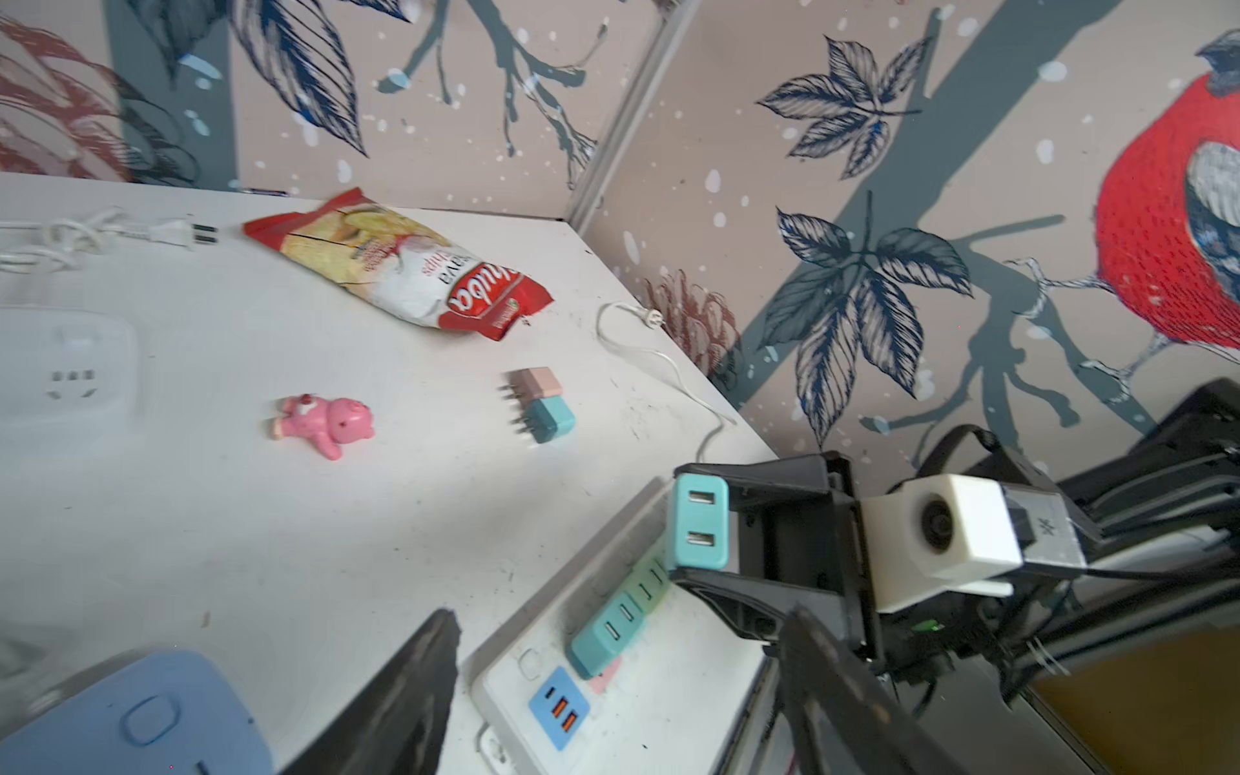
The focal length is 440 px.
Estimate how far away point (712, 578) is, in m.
0.196
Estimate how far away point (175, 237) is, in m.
0.394
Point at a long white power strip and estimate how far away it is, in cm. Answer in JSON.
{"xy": [686, 644], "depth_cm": 40.8}
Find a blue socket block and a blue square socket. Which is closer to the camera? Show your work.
Blue socket block: pixel (557, 706), depth ≈ 29.5 cm
Blue square socket: pixel (699, 493), depth ≈ 20.9 cm
Comparison: 20.9 < 29.5
Answer: blue square socket
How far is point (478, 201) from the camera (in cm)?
76.4
